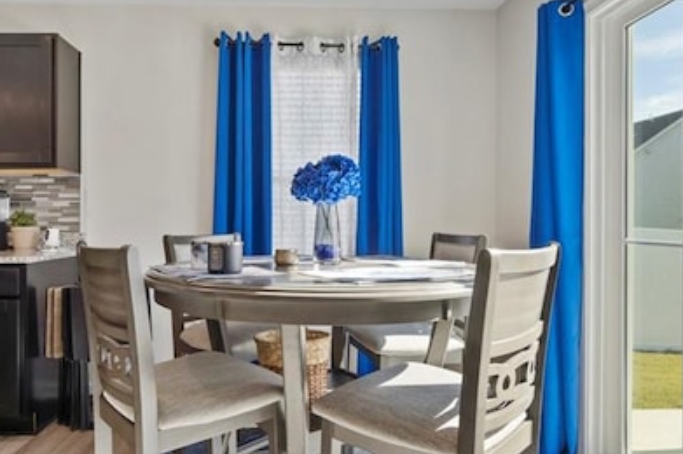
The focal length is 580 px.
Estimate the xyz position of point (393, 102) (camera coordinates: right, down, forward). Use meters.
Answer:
(0.32, -0.77, 3.58)

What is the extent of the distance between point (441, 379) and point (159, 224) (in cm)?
242

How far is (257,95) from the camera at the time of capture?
11.5ft

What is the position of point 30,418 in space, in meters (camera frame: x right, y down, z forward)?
(-1.60, 0.98, 2.90)

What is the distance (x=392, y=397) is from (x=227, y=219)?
2.18 metres

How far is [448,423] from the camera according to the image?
1.35 m

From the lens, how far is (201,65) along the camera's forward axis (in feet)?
11.7

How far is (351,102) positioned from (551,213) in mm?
1503

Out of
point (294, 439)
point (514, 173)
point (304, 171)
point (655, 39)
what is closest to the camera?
point (294, 439)

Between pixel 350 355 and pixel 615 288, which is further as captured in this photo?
pixel 350 355

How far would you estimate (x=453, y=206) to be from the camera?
375 centimetres

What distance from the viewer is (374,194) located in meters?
3.59

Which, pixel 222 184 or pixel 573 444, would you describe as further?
pixel 222 184

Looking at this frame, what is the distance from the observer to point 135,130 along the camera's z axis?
3.54 meters

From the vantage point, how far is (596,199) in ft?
8.63

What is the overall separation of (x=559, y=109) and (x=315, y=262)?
1.32 m

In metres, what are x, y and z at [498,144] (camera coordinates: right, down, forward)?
(0.99, -0.53, 3.72)

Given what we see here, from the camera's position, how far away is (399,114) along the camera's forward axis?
11.9ft

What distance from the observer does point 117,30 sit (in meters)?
3.51

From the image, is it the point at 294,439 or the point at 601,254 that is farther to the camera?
the point at 601,254

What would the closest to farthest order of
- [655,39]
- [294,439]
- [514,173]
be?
[294,439] < [655,39] < [514,173]

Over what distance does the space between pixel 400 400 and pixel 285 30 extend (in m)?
2.75

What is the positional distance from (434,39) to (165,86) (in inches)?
67.7
